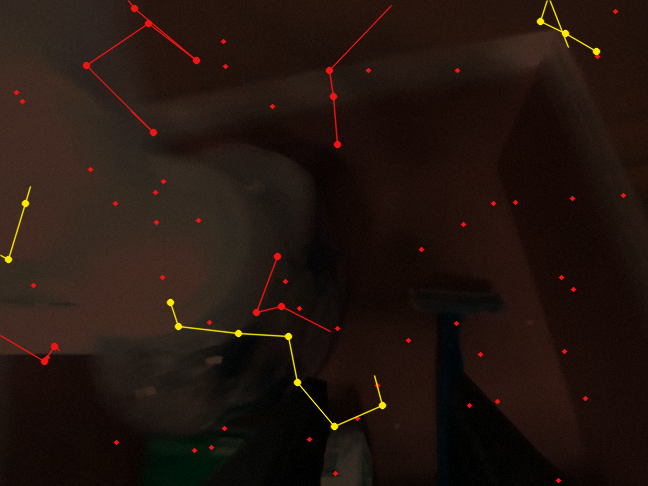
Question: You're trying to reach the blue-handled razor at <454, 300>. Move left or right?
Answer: right

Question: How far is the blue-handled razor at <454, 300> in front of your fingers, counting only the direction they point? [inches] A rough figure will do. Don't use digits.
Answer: four inches

